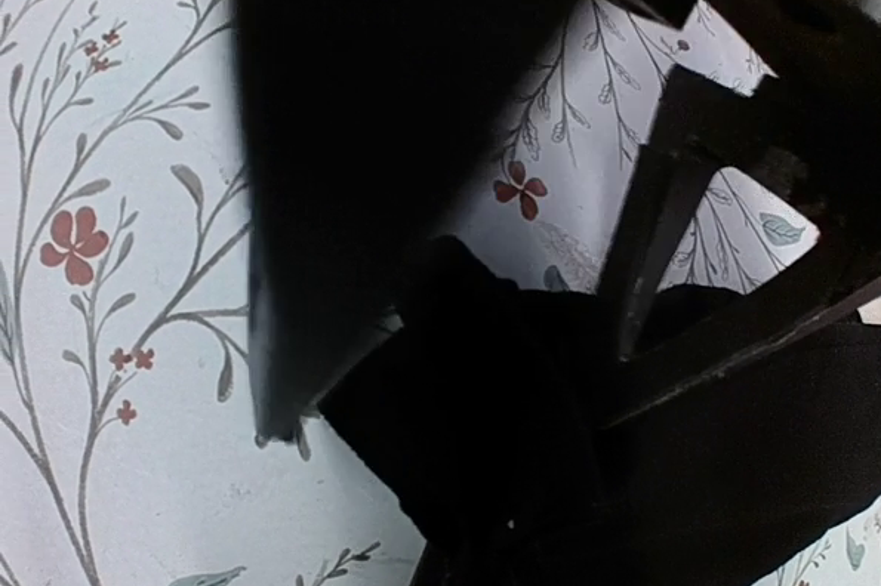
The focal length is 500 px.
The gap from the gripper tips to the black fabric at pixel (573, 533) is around 2.7 centimetres.
